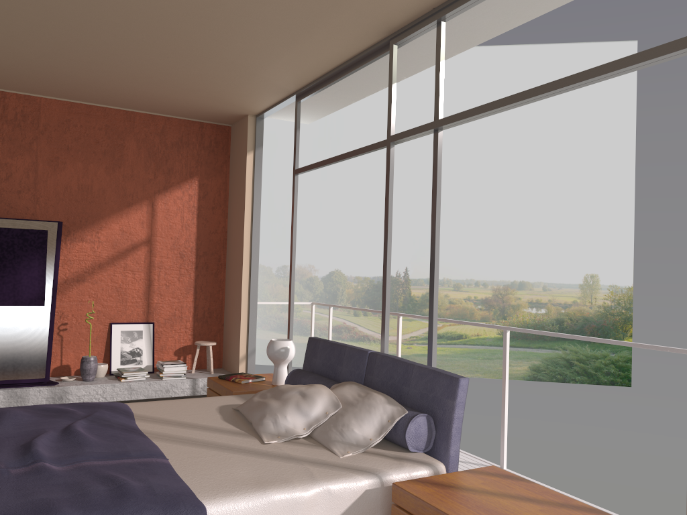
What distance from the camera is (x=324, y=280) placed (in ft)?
77.7

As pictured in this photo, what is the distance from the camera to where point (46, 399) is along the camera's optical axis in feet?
18.3

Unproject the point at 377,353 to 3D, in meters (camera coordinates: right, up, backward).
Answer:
(0.20, -0.57, -3.54)

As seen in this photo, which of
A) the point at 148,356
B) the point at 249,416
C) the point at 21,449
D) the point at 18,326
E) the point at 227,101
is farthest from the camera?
the point at 148,356

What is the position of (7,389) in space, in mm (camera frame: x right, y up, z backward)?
(-3070, -1209, -5428)

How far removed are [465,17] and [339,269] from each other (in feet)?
64.7

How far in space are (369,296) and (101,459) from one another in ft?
68.6

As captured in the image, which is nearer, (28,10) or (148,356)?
(28,10)

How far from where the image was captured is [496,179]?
22.6m

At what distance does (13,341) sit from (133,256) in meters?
1.48

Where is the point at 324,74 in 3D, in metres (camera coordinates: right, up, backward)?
(-0.17, 1.59, -5.19)

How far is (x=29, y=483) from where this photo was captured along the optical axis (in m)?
2.23

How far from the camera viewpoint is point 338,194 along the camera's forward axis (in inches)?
932

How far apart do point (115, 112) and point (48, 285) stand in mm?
2006

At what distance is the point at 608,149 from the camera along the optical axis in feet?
72.0

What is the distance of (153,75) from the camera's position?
5.36 m

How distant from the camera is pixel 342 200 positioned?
23.6 metres

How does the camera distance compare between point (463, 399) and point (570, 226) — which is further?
point (570, 226)

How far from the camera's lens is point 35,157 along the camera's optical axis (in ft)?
19.9

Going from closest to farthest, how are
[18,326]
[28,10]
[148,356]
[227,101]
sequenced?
[28,10] < [18,326] < [227,101] < [148,356]

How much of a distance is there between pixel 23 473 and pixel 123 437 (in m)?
0.59

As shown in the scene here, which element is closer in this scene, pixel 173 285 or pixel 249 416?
pixel 249 416

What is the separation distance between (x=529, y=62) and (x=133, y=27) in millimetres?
20973
